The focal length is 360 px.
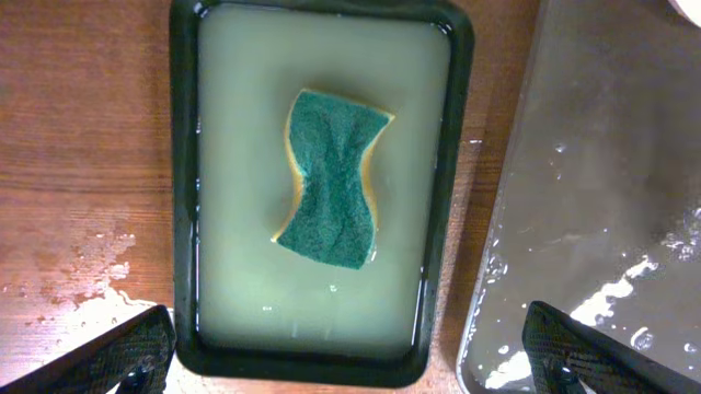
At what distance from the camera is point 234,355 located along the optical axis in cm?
28.6

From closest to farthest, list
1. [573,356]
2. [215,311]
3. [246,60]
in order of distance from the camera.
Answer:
[573,356]
[246,60]
[215,311]

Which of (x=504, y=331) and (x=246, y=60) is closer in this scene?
(x=246, y=60)

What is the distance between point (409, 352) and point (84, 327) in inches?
10.69

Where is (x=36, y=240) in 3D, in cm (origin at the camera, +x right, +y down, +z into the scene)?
(-25.2, 3.4, 28.1)

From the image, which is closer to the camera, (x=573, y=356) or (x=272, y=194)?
(x=573, y=356)

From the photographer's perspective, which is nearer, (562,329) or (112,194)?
(562,329)

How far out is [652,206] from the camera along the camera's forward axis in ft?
0.925

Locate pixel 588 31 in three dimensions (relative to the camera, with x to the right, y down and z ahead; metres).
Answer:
(0.173, -0.122, 0.257)

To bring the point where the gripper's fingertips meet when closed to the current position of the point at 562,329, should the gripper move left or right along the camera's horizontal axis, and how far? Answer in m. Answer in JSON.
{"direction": "right", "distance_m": 0.048}

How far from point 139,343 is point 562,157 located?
29.4cm

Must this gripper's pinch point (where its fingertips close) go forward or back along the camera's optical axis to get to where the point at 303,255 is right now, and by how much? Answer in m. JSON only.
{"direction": "forward", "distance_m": 0.159}

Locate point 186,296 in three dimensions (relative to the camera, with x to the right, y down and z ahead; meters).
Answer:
(-0.125, 0.074, 0.267)

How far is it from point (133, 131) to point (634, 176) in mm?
391

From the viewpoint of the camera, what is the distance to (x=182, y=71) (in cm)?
23.1

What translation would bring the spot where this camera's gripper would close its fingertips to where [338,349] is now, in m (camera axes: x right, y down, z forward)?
(-0.010, 0.092, 0.198)

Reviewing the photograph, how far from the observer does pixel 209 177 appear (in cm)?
26.6

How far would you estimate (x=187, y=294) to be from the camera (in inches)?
10.53

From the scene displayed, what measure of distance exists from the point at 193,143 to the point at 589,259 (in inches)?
12.73

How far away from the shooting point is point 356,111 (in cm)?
23.6

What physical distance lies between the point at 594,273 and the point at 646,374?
0.273 meters

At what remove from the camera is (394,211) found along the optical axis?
0.895ft

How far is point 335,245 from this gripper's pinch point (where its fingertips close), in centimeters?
16.0

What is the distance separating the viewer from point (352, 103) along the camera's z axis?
235mm

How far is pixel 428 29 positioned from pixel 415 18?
0.014m

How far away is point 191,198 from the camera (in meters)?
0.256

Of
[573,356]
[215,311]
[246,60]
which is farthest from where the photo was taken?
[215,311]
